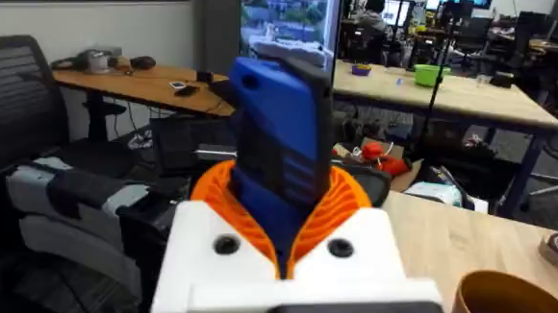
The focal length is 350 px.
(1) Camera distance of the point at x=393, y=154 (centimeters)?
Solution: About 119.1 centimeters.
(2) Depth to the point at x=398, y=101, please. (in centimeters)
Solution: About 200.2 centimeters.
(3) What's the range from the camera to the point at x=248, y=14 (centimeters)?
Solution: About 156.0 centimeters.
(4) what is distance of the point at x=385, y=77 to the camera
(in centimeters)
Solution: About 245.3 centimeters.
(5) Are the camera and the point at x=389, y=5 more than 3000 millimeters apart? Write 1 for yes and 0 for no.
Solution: 1
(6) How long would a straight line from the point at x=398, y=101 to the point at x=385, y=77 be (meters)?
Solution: About 0.514 meters.
